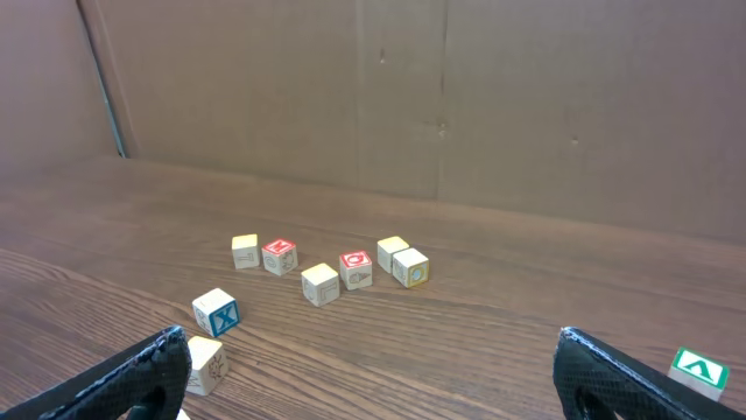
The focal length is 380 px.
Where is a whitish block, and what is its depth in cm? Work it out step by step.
Pixel: (205, 349)
Edge pixels: (207, 395), (208, 340)
Size in pixels = sqrt((208 - 207)^2 + (395 - 340)^2) = 55 px
Physical size ≈ 4.3 cm
Depth = focal length * physical size / size in pixels = 380 * 4.3 / 55 = 29.7 cm
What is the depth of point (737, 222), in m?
0.491
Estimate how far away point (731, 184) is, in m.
0.478
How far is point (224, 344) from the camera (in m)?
0.356
